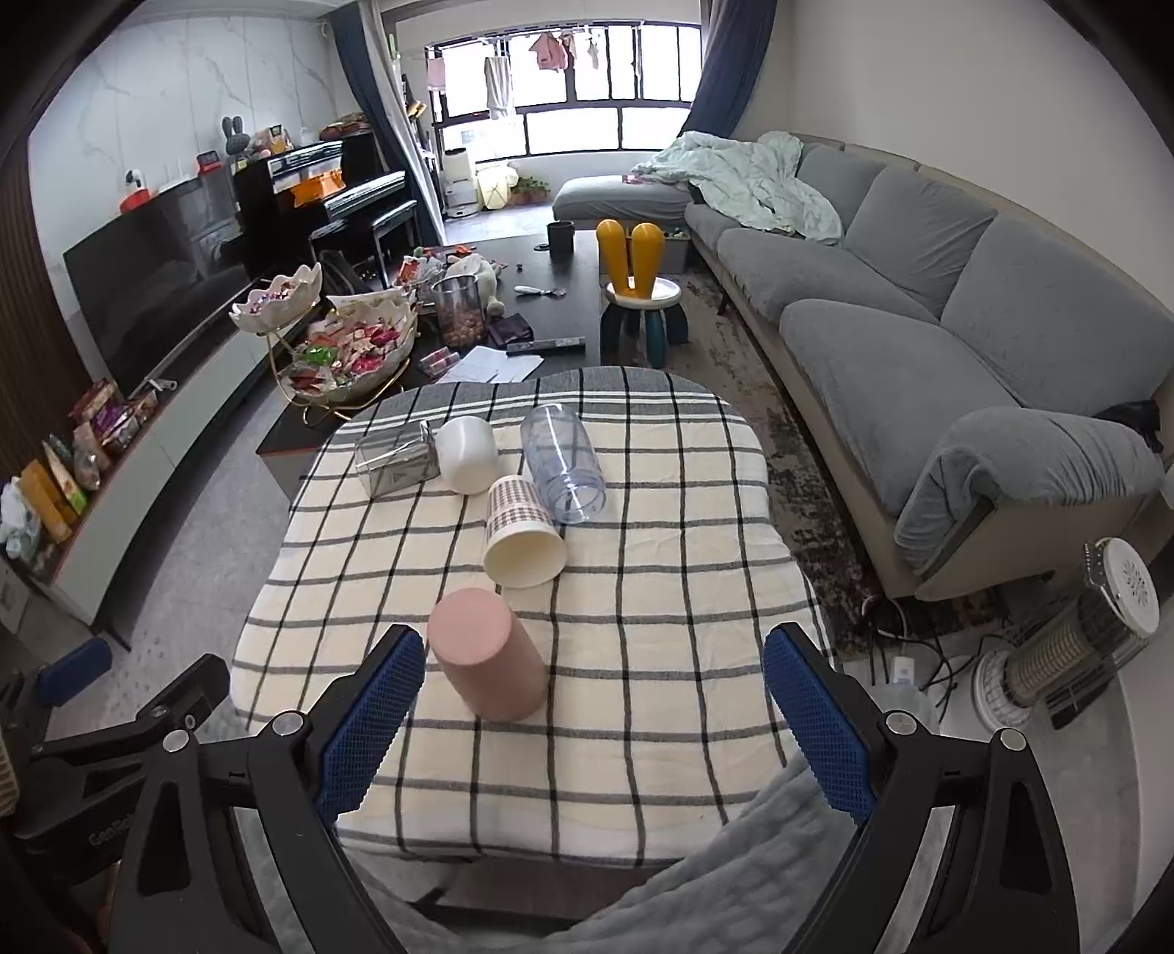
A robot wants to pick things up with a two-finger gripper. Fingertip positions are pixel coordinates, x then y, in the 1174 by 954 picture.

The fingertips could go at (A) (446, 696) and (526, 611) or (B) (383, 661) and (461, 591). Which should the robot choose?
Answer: A

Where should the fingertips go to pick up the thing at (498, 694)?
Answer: [[434, 682], [534, 620]]

